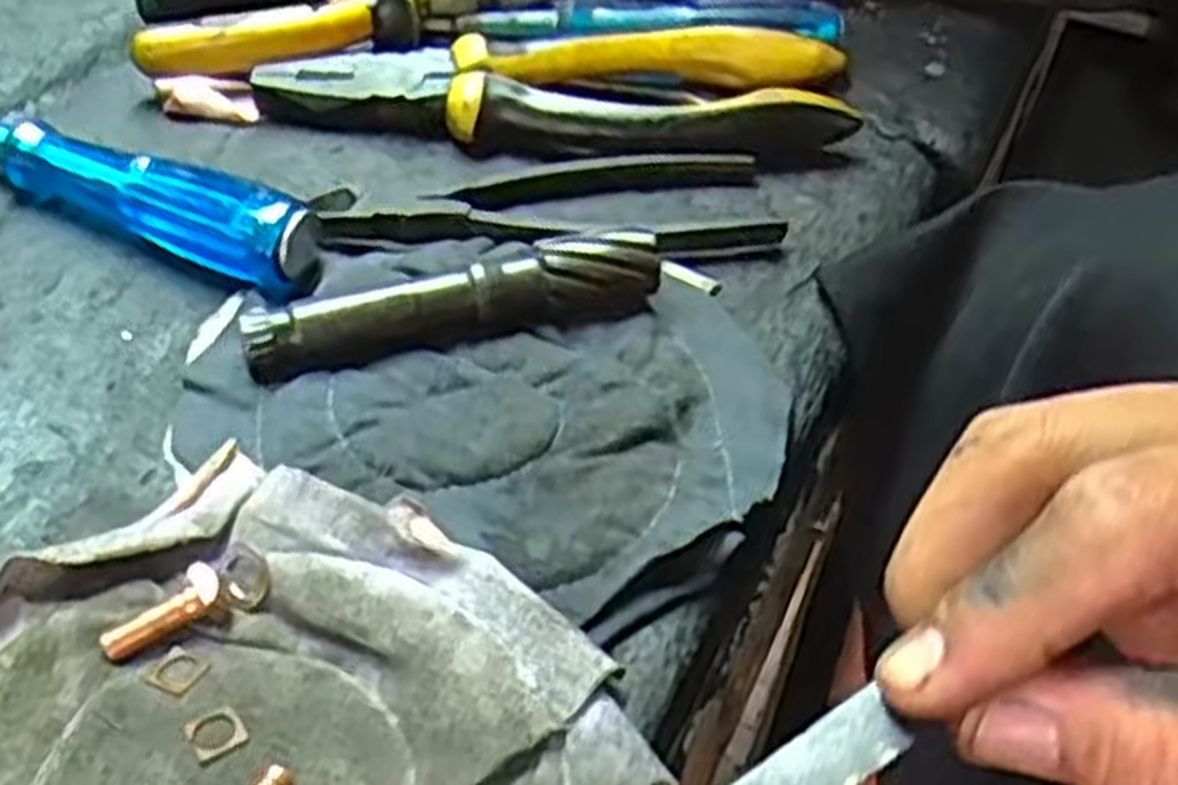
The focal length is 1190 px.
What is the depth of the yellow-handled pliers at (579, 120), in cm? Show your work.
Edges: (250, 89), (850, 105)
Real size across the line of sight ≈ 20.9 cm
Size in the image = √((850 − 250)² + (105 − 89)²) = 600 px
Distance from the camera = focal length × real size ÷ size in the image = 1190 × 20.9 ÷ 600 = 41.5 cm
